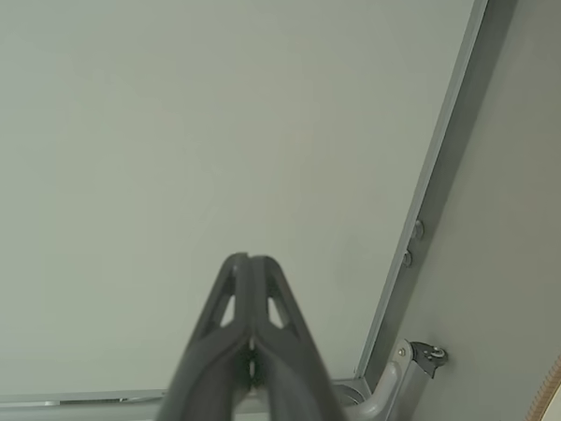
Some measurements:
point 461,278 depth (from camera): 817 millimetres
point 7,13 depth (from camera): 561 millimetres
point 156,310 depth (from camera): 837 millimetres
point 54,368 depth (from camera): 858 millimetres
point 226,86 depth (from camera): 666 millimetres
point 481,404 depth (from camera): 753 millimetres
